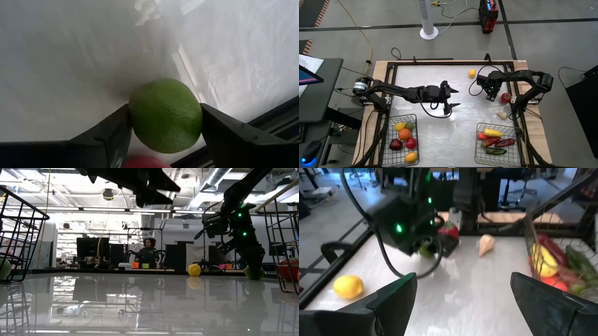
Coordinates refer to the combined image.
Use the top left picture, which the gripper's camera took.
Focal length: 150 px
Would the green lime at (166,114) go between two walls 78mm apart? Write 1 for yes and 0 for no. 1
